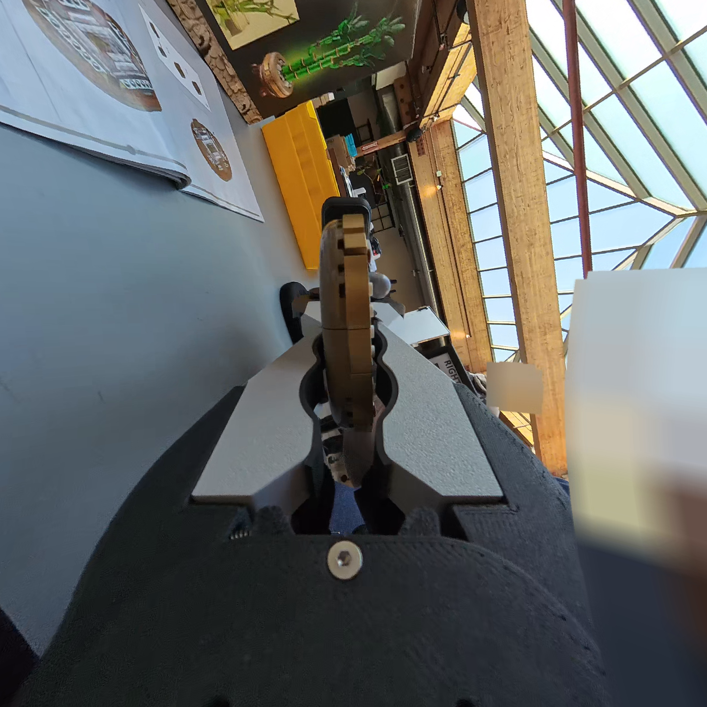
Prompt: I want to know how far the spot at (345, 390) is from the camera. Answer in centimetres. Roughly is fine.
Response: 11 cm from the camera.

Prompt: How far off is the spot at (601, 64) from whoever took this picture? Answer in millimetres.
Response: It's 4350 mm away.

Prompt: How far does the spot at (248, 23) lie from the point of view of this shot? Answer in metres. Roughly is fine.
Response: 0.32 m or so.

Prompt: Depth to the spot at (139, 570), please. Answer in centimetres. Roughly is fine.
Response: Close to 5 cm.

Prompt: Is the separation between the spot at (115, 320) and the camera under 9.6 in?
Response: yes

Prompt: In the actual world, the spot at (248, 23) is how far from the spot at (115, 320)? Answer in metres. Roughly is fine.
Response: Looks like 0.39 m.

